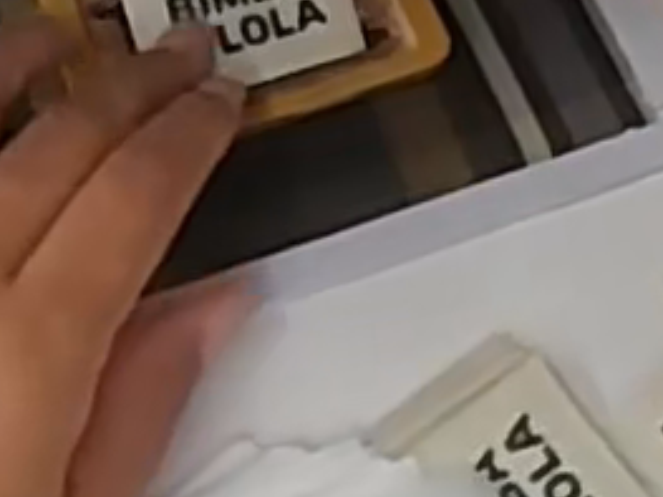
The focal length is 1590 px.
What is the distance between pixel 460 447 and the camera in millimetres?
307

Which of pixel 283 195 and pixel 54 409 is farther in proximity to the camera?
pixel 283 195

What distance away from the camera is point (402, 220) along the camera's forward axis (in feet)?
1.083

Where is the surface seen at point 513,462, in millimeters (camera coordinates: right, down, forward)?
(34, 40, 307)

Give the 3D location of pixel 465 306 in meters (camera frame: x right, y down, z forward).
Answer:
(0.027, 0.012, 0.324)

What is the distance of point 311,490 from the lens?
0.992ft

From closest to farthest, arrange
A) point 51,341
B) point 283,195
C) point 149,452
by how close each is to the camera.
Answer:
point 51,341 < point 149,452 < point 283,195

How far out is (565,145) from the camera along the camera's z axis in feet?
1.108

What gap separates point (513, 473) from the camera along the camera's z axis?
1.004ft

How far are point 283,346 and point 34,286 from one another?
0.212 feet

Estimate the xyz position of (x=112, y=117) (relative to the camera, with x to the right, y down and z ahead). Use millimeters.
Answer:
(-42, -25, 300)

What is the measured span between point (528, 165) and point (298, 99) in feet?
0.165

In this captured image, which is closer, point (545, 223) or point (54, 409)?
point (54, 409)

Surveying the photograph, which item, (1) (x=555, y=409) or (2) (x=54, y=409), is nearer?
(2) (x=54, y=409)

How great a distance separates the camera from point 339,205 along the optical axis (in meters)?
0.329

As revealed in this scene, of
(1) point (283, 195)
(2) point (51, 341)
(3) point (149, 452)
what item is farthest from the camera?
(1) point (283, 195)

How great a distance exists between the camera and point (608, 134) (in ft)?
1.113

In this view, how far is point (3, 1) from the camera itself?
1.159ft

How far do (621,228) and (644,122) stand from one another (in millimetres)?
26

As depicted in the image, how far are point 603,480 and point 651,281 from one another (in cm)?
4.3

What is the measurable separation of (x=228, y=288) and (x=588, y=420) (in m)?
0.074

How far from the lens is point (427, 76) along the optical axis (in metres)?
0.341

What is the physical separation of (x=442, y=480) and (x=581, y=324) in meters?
0.044
